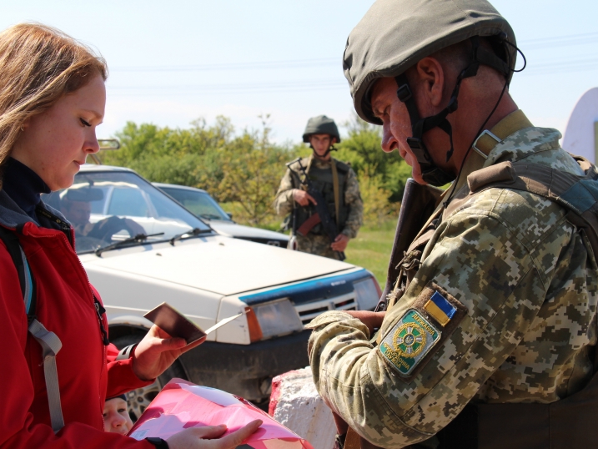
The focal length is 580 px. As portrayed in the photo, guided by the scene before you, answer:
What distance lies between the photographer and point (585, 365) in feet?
4.76

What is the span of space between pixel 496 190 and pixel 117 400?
1.73 meters

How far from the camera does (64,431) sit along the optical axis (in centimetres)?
131

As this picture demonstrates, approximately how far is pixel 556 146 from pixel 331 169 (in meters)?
5.56

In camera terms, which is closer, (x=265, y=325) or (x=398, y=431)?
(x=398, y=431)

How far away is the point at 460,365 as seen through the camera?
1.35 m

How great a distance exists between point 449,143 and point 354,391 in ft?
2.45

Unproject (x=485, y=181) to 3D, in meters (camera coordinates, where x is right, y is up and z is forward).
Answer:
(0.46, 0.11, 1.44)

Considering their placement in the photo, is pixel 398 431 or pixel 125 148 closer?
pixel 398 431

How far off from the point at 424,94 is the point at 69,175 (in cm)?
103

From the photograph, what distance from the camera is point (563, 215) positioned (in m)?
1.40

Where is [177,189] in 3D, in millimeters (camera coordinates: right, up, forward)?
(-2140, 623, 10061)

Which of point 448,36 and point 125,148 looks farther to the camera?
point 125,148

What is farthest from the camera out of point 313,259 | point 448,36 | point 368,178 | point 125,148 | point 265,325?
point 125,148

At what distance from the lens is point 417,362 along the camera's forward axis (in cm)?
136

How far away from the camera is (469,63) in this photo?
1.60 metres

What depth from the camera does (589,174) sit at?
1.62 m

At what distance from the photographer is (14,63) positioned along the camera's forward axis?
148 cm

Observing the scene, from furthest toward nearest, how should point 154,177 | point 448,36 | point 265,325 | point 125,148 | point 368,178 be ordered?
point 125,148, point 154,177, point 368,178, point 265,325, point 448,36

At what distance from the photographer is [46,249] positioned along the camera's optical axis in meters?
1.48

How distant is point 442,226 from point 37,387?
107 cm

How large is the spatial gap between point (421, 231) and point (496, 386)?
46 cm

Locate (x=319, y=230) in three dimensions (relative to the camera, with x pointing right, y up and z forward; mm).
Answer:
(251, -76, 7012)
